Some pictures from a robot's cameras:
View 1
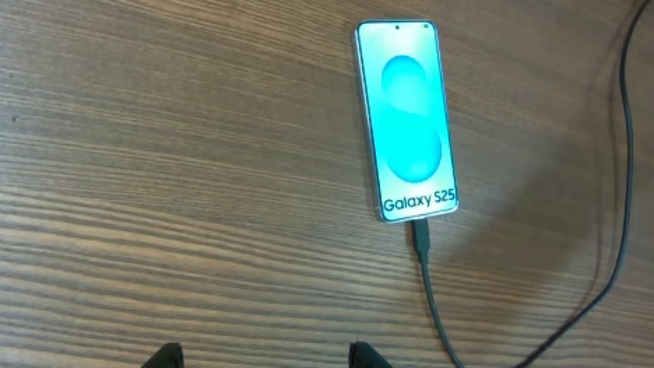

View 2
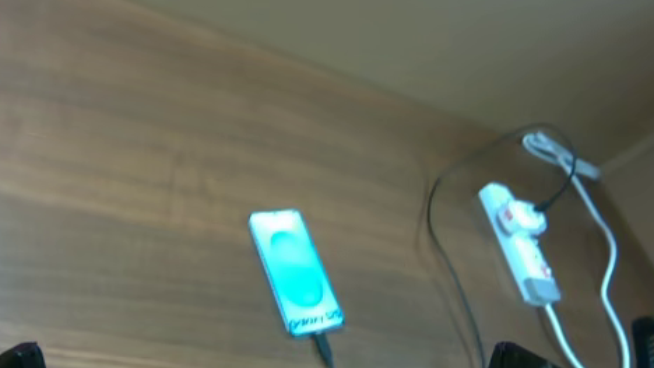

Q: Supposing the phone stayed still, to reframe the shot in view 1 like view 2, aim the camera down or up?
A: up
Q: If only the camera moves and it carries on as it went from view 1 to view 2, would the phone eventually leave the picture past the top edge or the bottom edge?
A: the bottom edge
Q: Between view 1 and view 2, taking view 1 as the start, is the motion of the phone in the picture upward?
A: no
